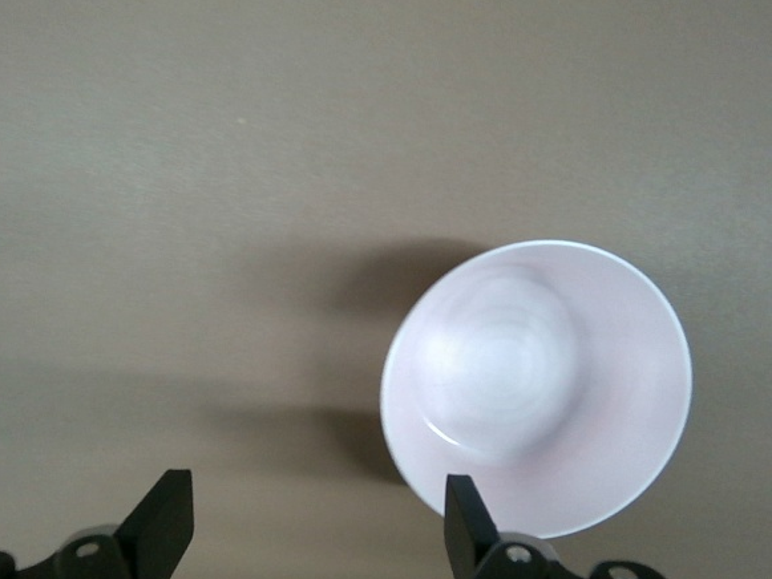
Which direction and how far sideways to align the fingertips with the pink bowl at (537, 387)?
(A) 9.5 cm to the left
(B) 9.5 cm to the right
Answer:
(B) 9.5 cm to the right
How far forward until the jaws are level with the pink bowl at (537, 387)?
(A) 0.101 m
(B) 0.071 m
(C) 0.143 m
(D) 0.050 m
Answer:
(B) 0.071 m
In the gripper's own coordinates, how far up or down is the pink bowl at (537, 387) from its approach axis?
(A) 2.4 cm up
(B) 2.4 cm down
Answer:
(A) 2.4 cm up
